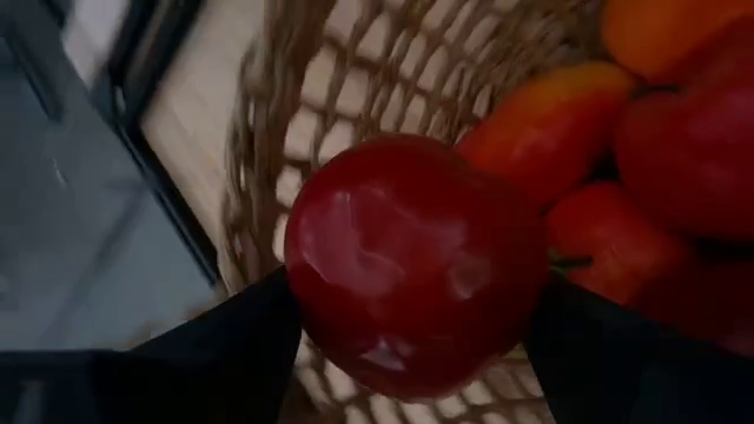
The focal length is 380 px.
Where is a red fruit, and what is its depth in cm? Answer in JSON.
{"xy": [417, 245], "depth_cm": 7.7}
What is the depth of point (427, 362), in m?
0.082
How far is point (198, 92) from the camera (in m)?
0.414
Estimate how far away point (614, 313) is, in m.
0.073
